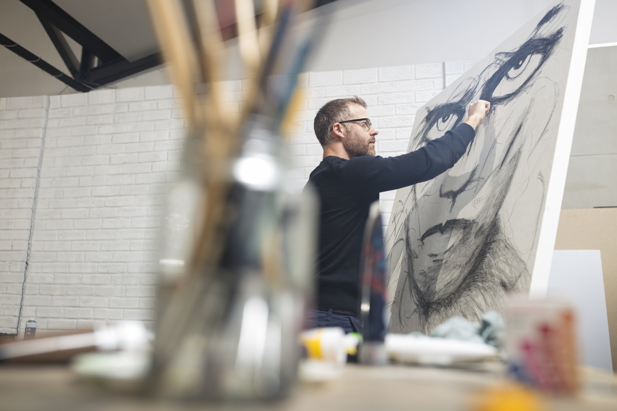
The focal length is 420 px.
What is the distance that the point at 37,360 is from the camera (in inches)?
18.5

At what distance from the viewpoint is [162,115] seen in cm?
315

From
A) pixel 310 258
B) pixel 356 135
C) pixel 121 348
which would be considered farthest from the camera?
pixel 356 135

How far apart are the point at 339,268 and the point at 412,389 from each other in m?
1.10

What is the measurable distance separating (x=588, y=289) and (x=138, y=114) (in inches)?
119

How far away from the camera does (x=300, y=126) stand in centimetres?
287

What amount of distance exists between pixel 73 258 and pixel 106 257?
0.27 meters

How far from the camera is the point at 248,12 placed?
1.12 ft

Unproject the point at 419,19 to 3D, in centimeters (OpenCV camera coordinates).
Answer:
(91, -153, 345)

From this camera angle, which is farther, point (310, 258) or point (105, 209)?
point (105, 209)

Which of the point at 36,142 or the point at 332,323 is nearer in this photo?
the point at 332,323

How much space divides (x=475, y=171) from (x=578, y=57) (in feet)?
1.46

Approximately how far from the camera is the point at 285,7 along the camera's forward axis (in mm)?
313

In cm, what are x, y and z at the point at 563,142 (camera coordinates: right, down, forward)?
(65, -16, 107)

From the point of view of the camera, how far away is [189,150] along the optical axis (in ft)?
1.10

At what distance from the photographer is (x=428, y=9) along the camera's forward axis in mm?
3451

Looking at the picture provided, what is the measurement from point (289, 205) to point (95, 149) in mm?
3309

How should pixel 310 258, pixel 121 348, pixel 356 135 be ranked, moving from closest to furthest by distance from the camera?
pixel 310 258 → pixel 121 348 → pixel 356 135

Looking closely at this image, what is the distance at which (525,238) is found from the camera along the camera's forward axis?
1076 millimetres

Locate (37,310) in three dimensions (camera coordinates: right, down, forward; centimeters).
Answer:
(-195, 76, 301)

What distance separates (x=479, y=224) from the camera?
4.38 feet

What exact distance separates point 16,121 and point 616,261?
4.07m

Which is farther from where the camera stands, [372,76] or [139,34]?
[139,34]
